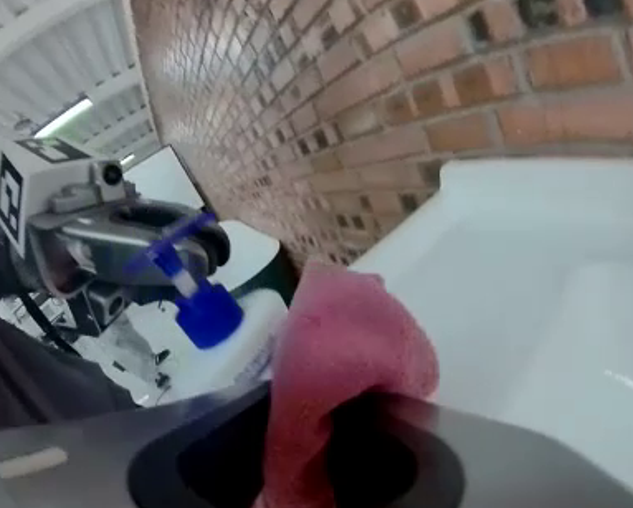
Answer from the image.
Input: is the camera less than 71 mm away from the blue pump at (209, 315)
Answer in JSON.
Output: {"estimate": false}
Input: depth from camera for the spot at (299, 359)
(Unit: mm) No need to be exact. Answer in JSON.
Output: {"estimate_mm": 79}
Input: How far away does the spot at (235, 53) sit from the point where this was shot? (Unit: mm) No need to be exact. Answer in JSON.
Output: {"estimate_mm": 637}
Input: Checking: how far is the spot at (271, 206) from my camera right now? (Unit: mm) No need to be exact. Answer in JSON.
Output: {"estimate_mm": 1226}
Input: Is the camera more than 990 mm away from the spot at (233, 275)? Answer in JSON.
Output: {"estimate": true}
